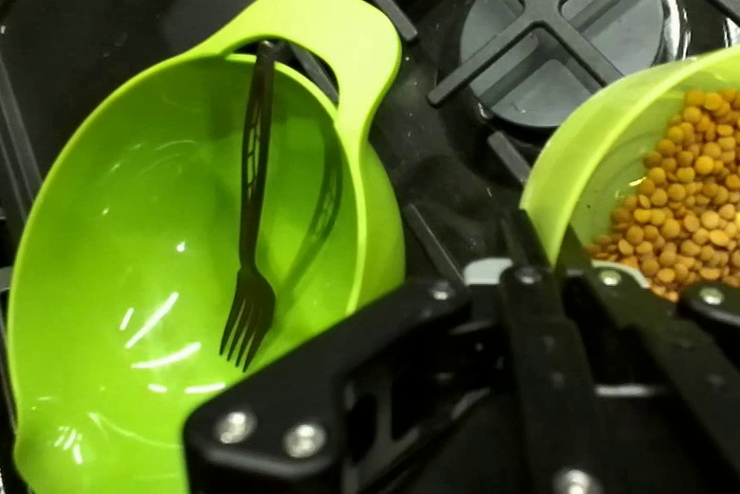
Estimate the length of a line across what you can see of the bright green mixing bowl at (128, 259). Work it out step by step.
True size: about 22.0 cm
Edge pixels: (17, 420), (400, 48)
Size in the image = sqrt((400 - 17)^2 + (420 - 48)^2) = 534 px
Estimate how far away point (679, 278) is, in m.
0.206
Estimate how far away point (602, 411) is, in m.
0.083
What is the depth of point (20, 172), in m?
0.467
